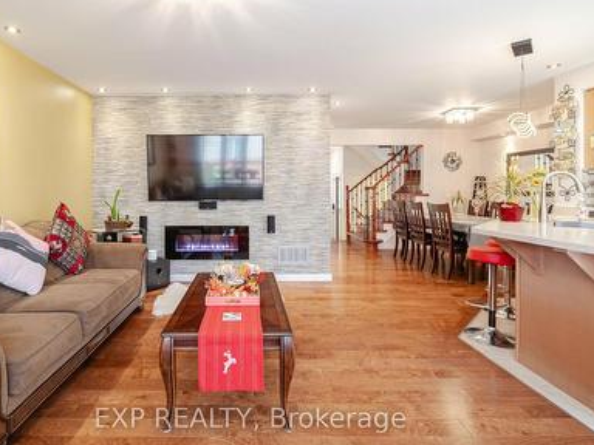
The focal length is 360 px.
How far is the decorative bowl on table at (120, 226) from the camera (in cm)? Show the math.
Edges: (104, 225), (132, 225)
Actual size: about 33.6 cm
Size in pixels = 132 - 104 = 28 px
Distance = focal length * actual size / size in pixels = 360 * 33.6 / 28 = 432.0 cm
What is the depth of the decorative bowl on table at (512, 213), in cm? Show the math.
Edges: (498, 212), (522, 212)
Actual size: about 20.0 cm
Size in pixels = 522 - 498 = 24 px
Distance = focal length * actual size / size in pixels = 360 * 20.0 / 24 = 300.0 cm
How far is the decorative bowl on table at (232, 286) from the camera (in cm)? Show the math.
Edges: (206, 284), (260, 284)
Actual size: about 36.4 cm
Size in pixels = 260 - 206 = 54 px
Distance = focal length * actual size / size in pixels = 360 * 36.4 / 54 = 242.7 cm
